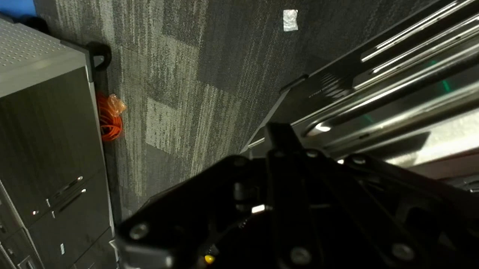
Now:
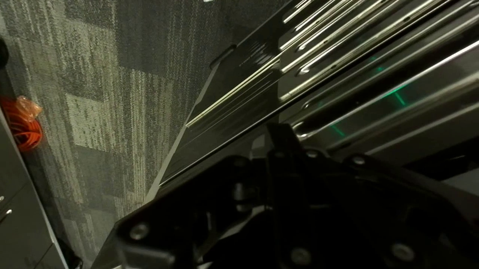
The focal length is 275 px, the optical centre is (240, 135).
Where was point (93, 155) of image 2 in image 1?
[159, 155]
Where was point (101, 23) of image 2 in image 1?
[189, 41]
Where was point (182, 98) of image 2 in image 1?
[247, 116]
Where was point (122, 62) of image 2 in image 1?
[200, 76]
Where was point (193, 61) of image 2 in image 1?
[264, 84]
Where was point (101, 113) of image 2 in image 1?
[173, 118]
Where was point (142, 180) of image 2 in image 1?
hidden
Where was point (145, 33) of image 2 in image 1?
[224, 53]
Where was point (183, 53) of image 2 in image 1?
[255, 76]
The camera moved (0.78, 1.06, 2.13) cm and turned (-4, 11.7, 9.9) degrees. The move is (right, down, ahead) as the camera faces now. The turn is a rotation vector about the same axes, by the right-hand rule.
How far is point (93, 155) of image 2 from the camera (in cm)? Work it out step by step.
Same point in image 1: (159, 155)
Lens distortion: small
Corrected for the turn = (159, 155) rotated by (4, -11.7, -9.9) degrees = (97, 157)
Disparity in x = 97 - 93 = 4 px, too small to triangulate
Depth by eye ~ 142.3 cm
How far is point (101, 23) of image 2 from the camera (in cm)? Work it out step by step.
Same point in image 1: (189, 41)
Lens distortion: small
Corrected for the turn = (189, 41) rotated by (4, -11.7, -9.9) degrees = (106, 28)
Disparity in x = 106 - 101 = 5 px, too small to triangulate
Depth by eye ~ 101.9 cm
